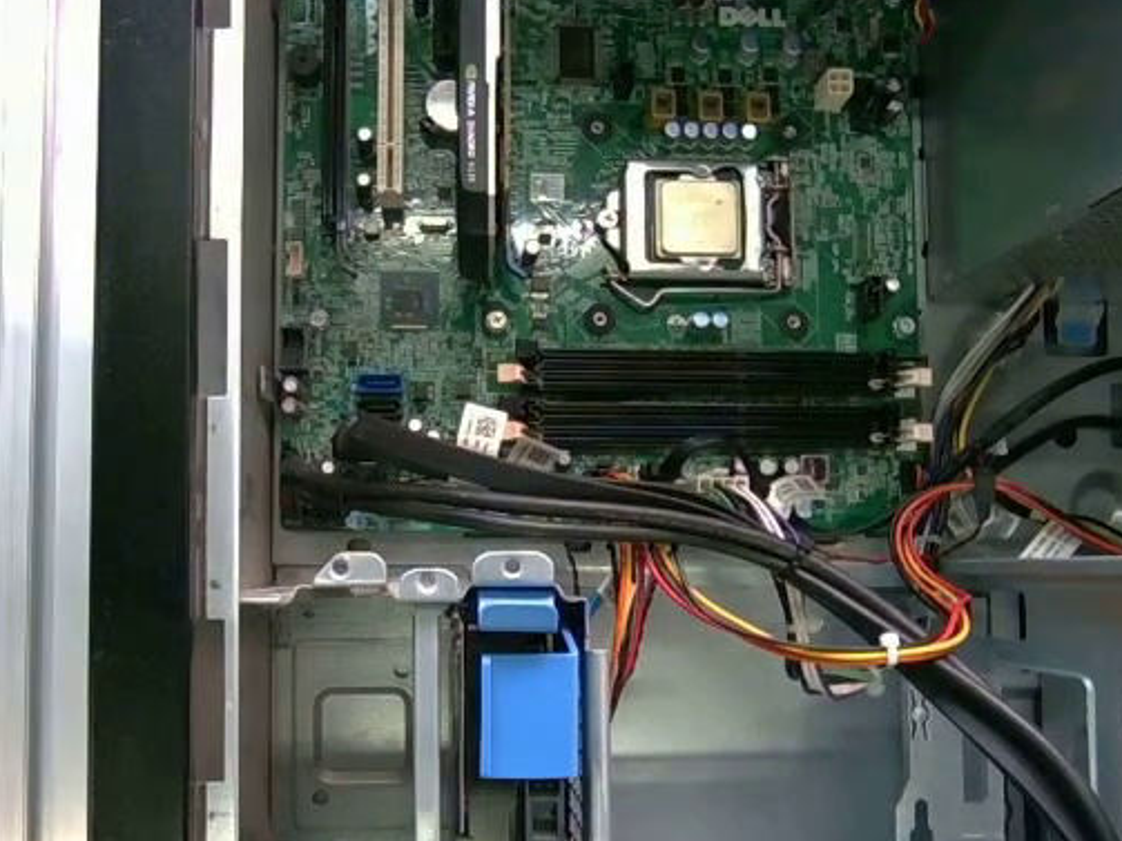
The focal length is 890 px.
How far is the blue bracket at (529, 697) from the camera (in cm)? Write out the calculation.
Physical span ≈ 4.0 cm
Edges: (527, 591), (532, 780)
Span in the image = √((532 − 527)² + (780 − 591)²) = 189 px
Distance from the camera = focal length × physical span / span in the image = 890 × 4.0 / 189 = 18.8 cm
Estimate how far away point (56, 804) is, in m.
0.333
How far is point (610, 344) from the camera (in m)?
0.332
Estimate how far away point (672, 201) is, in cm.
33.2
